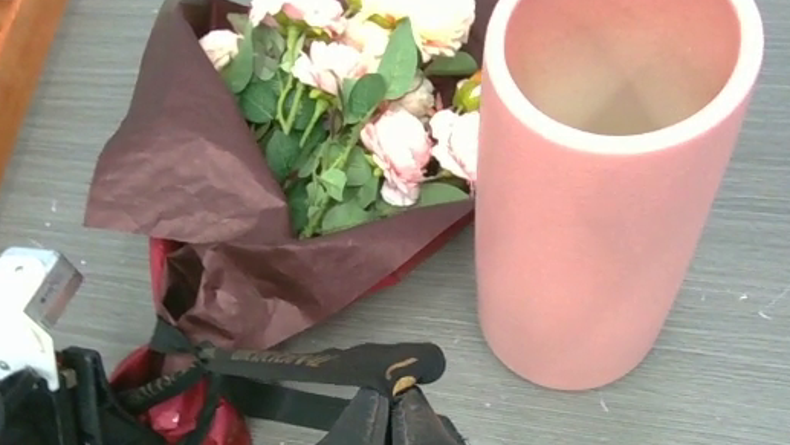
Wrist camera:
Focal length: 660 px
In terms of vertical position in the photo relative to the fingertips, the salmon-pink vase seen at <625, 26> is further up.
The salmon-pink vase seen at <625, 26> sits 18.5cm from the gripper's fingertips.
